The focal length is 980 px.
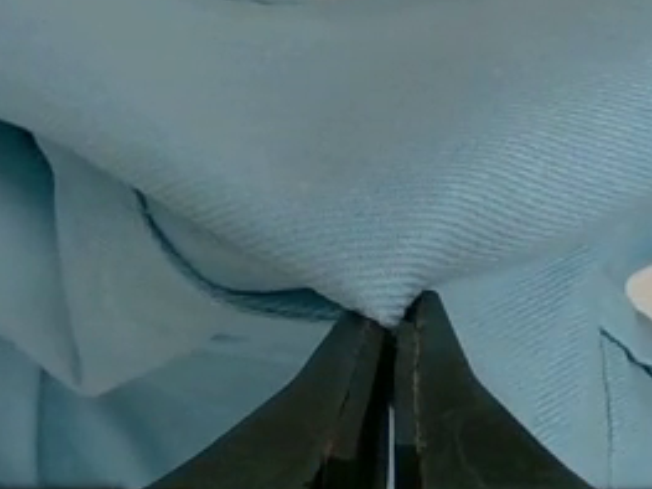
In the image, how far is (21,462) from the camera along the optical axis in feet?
1.194

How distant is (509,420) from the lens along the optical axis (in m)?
0.094

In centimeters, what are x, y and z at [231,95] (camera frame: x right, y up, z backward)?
(-1.7, 2.8, -18.6)

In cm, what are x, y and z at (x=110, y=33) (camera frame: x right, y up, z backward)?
(-4.4, 4.4, -20.6)

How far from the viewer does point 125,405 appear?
372 millimetres

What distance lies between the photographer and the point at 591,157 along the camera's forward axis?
0.151m

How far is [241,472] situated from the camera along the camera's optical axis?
0.275ft

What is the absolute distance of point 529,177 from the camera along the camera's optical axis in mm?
147

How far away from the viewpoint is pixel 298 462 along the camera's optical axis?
0.279 ft

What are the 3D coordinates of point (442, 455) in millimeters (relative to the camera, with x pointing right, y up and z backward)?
(10, -18, -85)

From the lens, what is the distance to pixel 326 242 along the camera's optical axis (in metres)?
0.147

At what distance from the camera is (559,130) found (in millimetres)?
150
